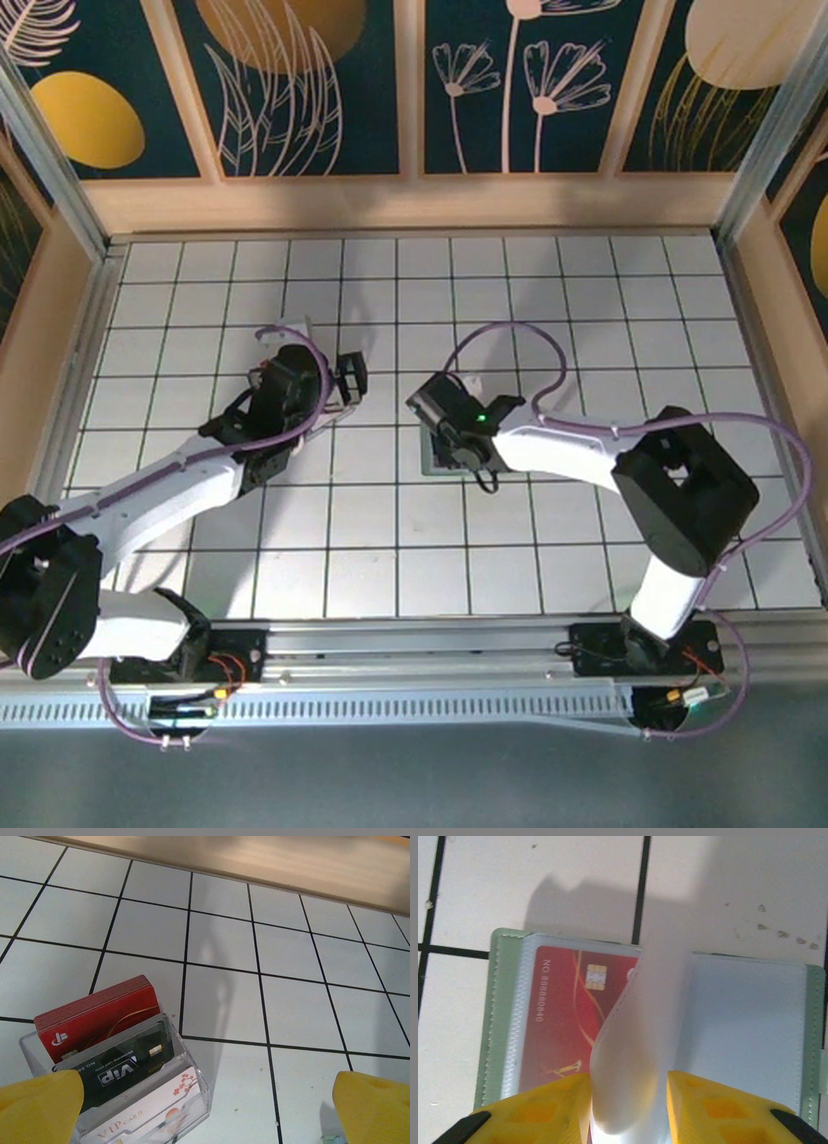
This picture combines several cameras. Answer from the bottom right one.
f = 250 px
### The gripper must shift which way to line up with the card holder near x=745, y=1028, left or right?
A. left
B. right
B

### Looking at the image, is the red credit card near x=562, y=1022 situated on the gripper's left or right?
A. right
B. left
B

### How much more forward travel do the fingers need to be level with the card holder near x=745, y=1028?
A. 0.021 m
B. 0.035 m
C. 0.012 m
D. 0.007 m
B

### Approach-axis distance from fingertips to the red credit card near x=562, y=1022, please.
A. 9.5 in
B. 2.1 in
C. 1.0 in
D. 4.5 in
C

